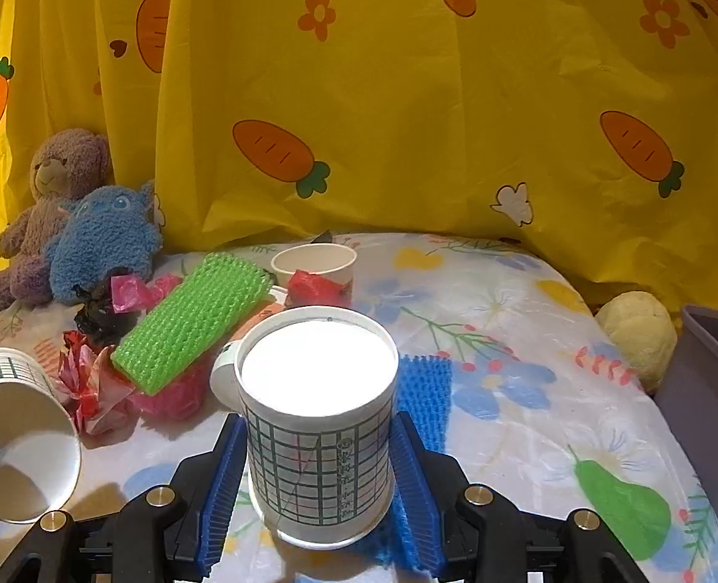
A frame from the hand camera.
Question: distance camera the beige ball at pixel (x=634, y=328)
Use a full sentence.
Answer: The beige ball at pixel (x=634, y=328) appears at a camera distance of 378 millimetres.

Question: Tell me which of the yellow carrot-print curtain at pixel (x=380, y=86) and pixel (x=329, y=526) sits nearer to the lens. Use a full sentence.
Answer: Checking the yellow carrot-print curtain at pixel (x=380, y=86) against pixel (x=329, y=526), the one with less depth is pixel (x=329, y=526).

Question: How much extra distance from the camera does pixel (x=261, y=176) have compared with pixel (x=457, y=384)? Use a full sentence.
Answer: Seen from the camera, pixel (x=261, y=176) lies further off than pixel (x=457, y=384) by about 279 millimetres.

